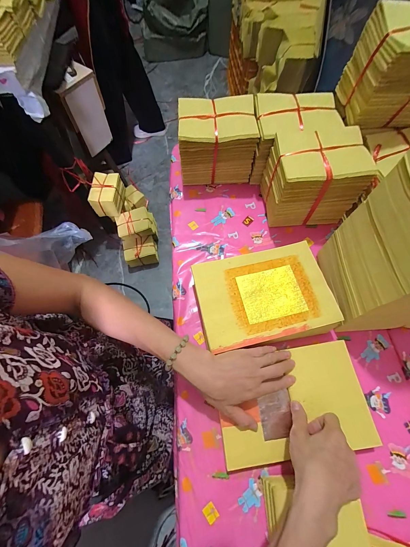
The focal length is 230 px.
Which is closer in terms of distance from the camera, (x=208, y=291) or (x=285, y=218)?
(x=208, y=291)

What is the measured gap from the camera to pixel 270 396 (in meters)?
0.375

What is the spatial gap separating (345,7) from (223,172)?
83.2 cm

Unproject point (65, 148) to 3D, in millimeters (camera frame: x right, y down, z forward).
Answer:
(-544, -487, 894)

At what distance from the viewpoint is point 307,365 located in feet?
1.286

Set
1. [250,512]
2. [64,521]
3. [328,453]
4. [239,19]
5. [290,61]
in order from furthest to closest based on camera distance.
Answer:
[239,19], [290,61], [250,512], [328,453], [64,521]

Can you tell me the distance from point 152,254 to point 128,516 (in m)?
1.038

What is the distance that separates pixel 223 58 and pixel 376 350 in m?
2.392

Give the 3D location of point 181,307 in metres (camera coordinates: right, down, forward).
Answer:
(-0.047, 0.067, 0.454)

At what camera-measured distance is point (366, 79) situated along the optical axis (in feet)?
1.289

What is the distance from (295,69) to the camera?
3.459 ft

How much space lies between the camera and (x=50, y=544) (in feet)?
0.624

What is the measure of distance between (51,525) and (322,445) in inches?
11.46

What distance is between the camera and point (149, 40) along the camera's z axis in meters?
1.813

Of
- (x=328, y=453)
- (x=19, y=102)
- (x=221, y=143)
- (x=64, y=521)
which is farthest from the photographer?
(x=19, y=102)

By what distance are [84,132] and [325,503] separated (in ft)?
4.676

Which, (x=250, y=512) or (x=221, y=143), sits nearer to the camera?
(x=250, y=512)

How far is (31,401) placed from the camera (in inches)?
8.13

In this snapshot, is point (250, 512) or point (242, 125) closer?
point (250, 512)

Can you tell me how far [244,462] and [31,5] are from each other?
51.11 inches

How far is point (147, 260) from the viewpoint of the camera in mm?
1248

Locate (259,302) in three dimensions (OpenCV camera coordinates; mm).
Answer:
(97, 52, 407)

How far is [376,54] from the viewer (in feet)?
1.203
